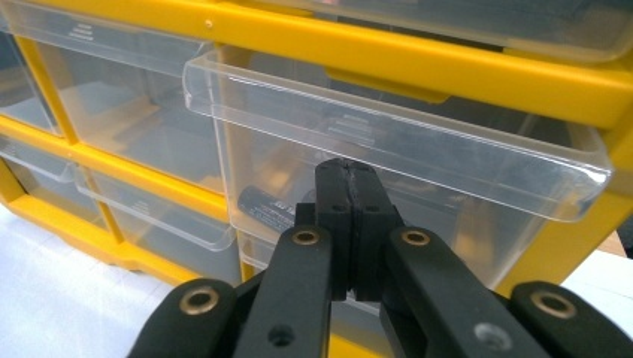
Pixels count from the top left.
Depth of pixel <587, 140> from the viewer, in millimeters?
approximately 82 millimeters
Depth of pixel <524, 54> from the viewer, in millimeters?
approximately 86 millimeters
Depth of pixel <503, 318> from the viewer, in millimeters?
approximately 51 millimeters
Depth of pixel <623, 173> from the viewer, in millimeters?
approximately 81 millimeters
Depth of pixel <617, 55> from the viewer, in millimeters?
approximately 79 millimeters
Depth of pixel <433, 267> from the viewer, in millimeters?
approximately 64 millimeters
